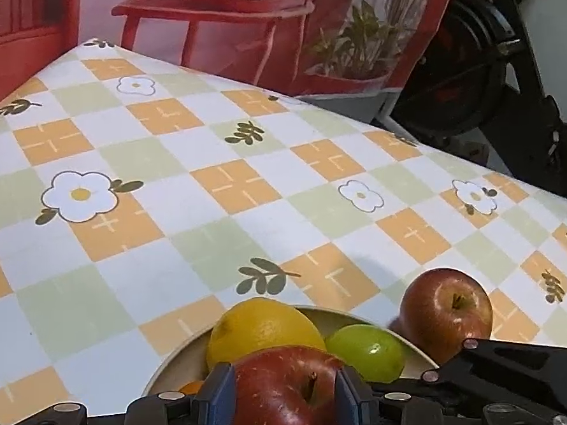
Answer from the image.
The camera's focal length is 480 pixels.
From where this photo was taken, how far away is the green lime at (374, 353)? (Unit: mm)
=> 247 mm
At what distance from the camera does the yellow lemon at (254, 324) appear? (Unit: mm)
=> 221 mm
